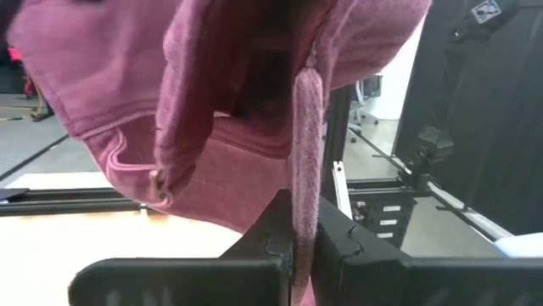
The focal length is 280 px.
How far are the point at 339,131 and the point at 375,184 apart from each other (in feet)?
0.696

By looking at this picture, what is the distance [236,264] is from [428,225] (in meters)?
2.372

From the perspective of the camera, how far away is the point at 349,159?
3.041 m

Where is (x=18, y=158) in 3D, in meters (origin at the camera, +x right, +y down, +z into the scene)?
(-2.486, 0.027, 2.649)

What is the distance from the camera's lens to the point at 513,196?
1.898 m

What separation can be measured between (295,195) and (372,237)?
22 mm

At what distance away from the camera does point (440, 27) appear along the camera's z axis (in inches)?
94.71

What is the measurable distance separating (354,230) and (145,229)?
56.1cm

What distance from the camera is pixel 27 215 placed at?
0.562 metres

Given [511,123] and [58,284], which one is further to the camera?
[511,123]

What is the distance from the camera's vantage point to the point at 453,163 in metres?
2.373

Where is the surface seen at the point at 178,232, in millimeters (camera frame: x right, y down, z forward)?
(-187, 152, 542)

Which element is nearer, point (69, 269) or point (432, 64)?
point (69, 269)

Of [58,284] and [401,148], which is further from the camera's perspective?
[401,148]

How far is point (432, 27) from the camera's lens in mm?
2504

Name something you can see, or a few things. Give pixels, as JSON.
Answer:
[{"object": "hat", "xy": [212, 110]}]

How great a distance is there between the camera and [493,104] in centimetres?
199.1

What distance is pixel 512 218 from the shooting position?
191.7 centimetres
